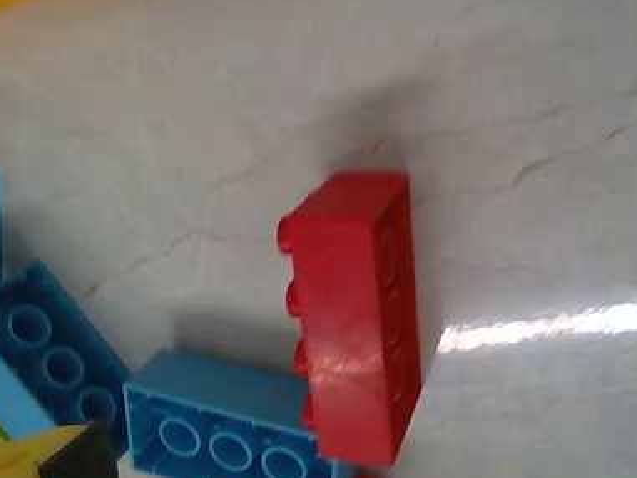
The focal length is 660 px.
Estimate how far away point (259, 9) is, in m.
0.157
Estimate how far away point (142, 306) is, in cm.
20.1
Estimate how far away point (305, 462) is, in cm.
17.5
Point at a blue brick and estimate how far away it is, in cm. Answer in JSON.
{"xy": [239, 438], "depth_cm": 17.8}
